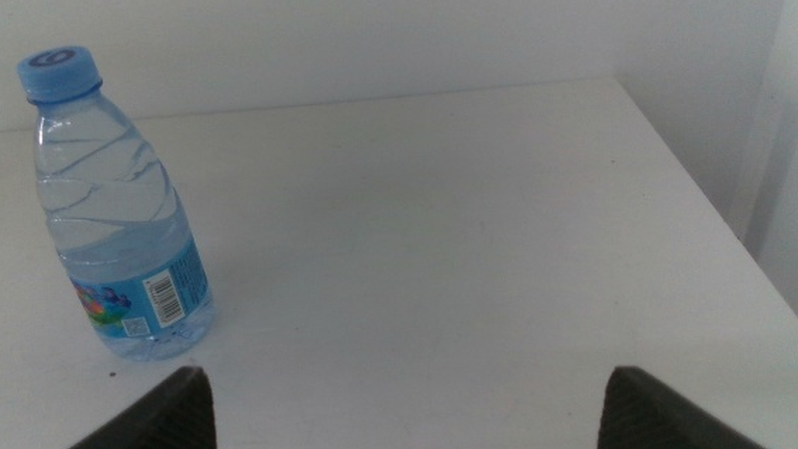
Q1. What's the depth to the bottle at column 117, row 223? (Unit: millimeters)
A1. approx. 305 mm

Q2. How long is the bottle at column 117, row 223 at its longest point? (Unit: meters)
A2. approx. 0.164 m

